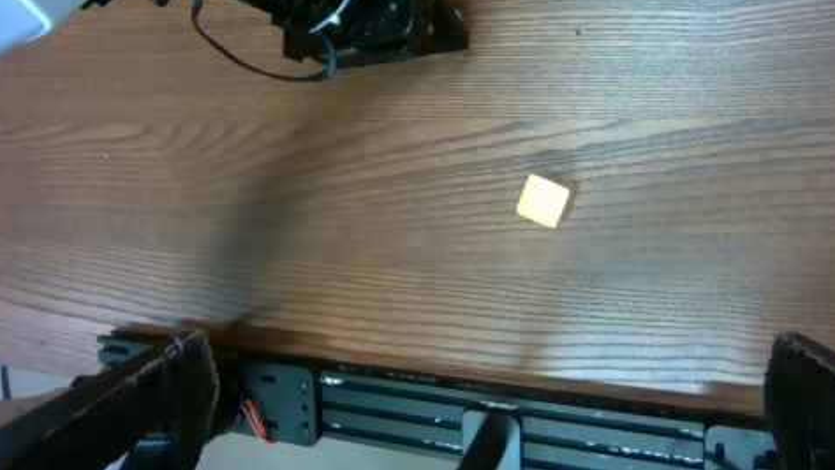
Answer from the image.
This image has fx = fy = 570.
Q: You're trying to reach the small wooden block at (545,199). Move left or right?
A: right
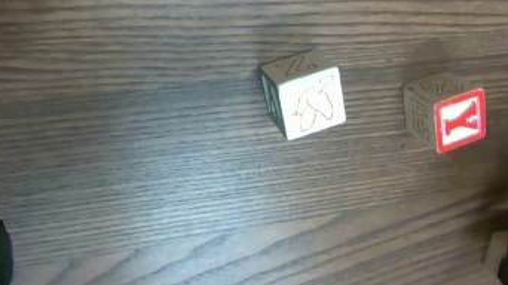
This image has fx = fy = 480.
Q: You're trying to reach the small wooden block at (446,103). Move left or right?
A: right
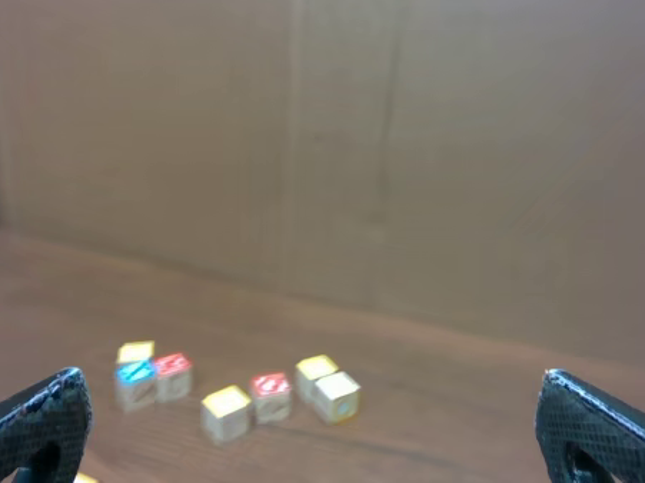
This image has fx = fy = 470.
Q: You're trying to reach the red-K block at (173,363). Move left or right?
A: left
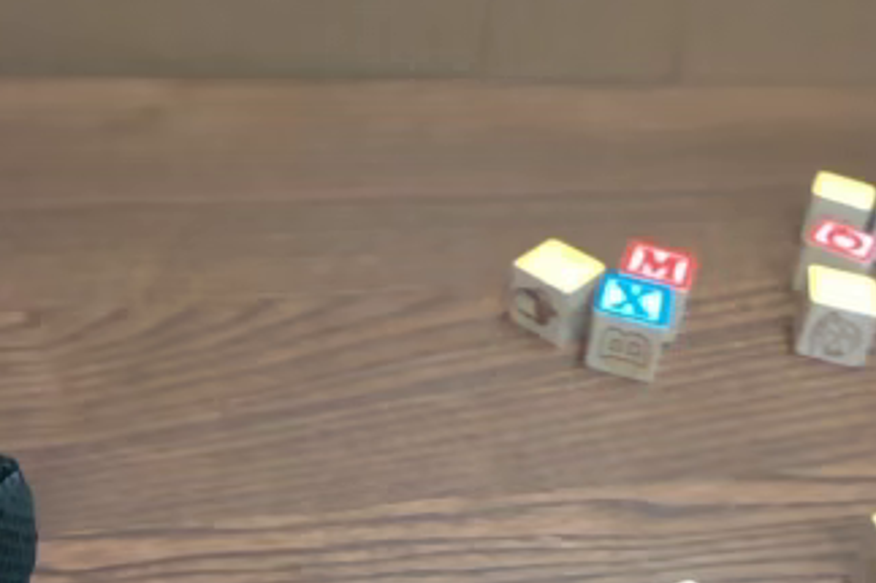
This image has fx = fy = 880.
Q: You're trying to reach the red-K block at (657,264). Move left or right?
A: right
